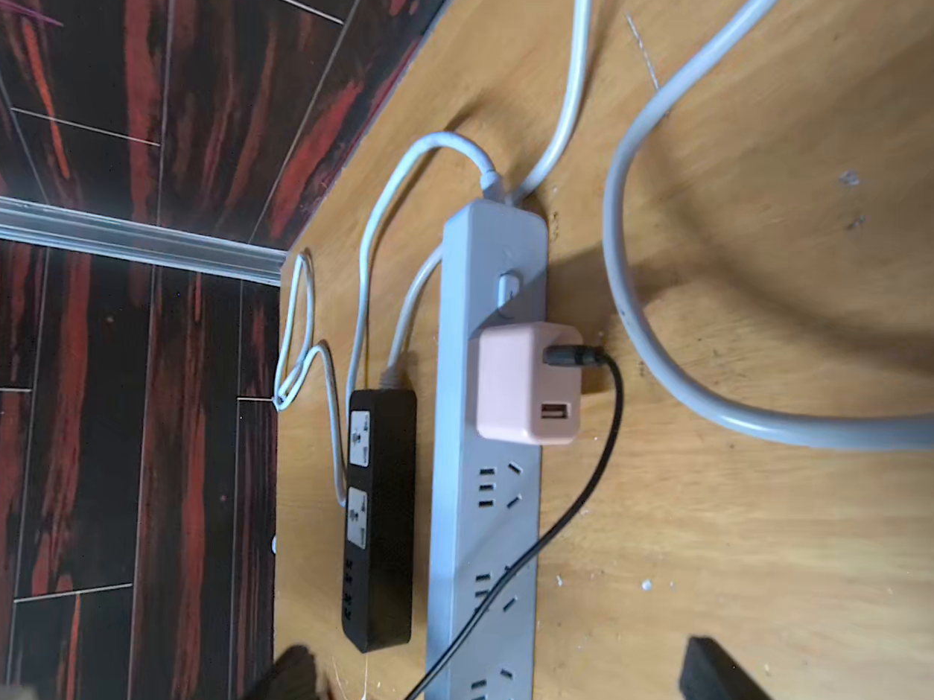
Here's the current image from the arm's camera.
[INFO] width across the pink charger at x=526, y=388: 3.9 cm
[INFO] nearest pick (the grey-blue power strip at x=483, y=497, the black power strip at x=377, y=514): the grey-blue power strip
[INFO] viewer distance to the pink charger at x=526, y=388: 17.3 cm
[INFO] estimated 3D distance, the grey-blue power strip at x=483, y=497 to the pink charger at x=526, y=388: 5.5 cm
